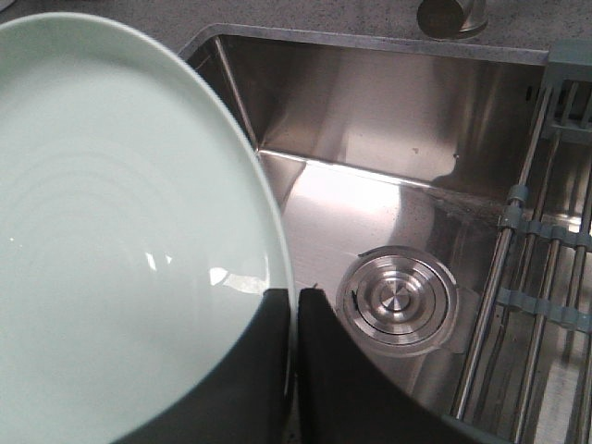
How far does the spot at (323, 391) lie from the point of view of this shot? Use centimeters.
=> Roughly 7.2 centimeters.
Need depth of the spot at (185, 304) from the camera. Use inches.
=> Roughly 6.0 inches.
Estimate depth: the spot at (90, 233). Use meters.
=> Roughly 0.166 meters.
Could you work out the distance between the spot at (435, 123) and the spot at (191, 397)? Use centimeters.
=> Roughly 51.4 centimeters.
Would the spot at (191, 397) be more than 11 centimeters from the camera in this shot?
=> Nope.
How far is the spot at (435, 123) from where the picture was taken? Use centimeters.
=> Roughly 53.6 centimeters.
